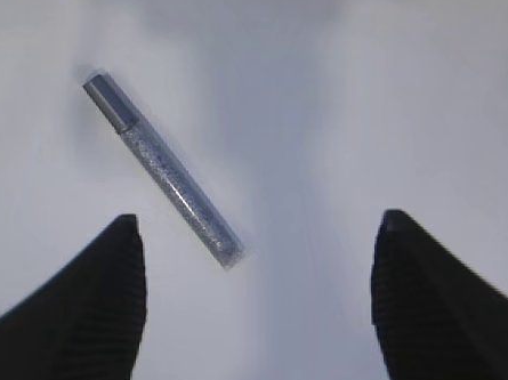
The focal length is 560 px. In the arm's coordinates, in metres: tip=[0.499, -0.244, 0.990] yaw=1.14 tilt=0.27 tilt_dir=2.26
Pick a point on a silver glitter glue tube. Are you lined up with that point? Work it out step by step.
Silver glitter glue tube: at (137, 132)
Going straight down, the gripper lands at: (208, 94)
Offset right in the image ≈ -0.039 m
Offset up in the image ≈ -0.019 m
Image right, in the arm's axes = (cos(yaw), sin(yaw)) = (cos(1.14), sin(1.14)) = (0.418, 0.909)
Image up, in the arm's axes = (-sin(yaw), cos(yaw)) = (-0.909, 0.418)
Move = offset right · image right + offset up · image up = -0.039 · (0.418, 0.909) + (-0.019) · (-0.909, 0.418) = (0.001, -0.043) m
Goal = tip + move = (0.499, -0.244) + (0.001, -0.043) = (0.500, -0.287) m
Distance to move = √(0.001² + (-0.043)²) = 0.043 m
Lined up (within 0.02 m)? 0.043 ≥ 0.02, so no
